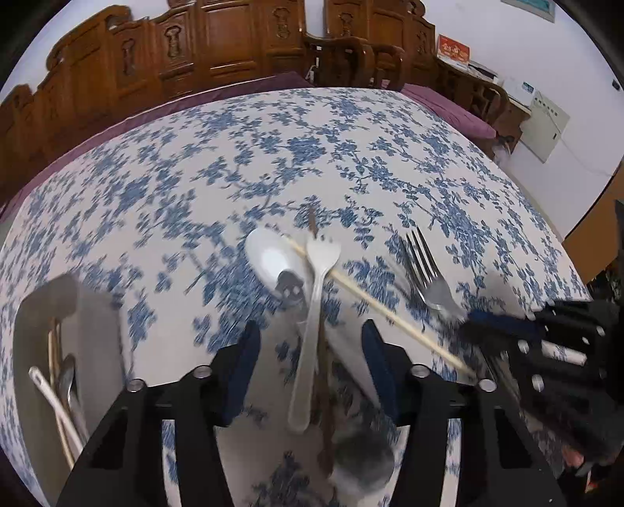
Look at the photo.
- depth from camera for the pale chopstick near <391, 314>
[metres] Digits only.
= 0.169
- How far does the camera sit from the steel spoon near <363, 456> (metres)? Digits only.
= 0.115
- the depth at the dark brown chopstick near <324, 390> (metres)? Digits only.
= 0.139
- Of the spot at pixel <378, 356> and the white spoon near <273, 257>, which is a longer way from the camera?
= white spoon near <273, 257>
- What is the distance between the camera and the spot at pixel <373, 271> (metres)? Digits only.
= 0.189
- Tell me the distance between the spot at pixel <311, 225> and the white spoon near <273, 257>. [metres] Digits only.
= 0.054
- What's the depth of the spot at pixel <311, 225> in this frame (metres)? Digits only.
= 0.210
